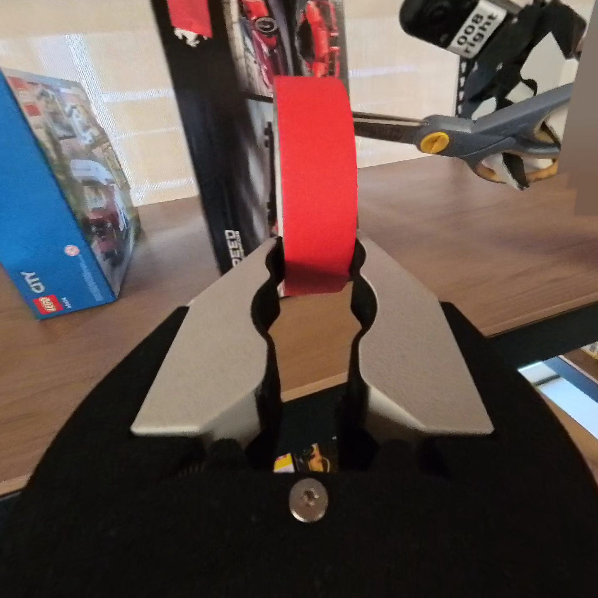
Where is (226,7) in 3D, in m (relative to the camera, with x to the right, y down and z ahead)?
(-0.050, -0.205, 0.217)

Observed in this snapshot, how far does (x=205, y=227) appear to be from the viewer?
55.6cm

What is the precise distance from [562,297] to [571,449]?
29.1 centimetres

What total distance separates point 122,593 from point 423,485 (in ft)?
0.140

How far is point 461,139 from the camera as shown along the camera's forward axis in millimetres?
191

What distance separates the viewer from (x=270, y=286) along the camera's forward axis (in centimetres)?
10.4

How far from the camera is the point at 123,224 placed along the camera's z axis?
0.470 meters

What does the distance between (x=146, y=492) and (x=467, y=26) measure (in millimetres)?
347

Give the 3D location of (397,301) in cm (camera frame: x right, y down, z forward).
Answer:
(2.8, 0.0, 9.3)

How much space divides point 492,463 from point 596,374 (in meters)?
1.063

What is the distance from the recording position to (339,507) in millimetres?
53

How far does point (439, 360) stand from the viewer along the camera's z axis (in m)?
0.077

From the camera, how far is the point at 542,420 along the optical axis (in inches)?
2.53

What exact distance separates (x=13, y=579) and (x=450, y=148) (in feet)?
0.791

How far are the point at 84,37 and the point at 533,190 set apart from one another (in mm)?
804

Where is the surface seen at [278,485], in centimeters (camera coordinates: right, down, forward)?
(-0.3, 2.8, 5.5)

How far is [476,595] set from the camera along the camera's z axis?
0.044 metres

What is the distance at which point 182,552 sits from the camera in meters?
0.050
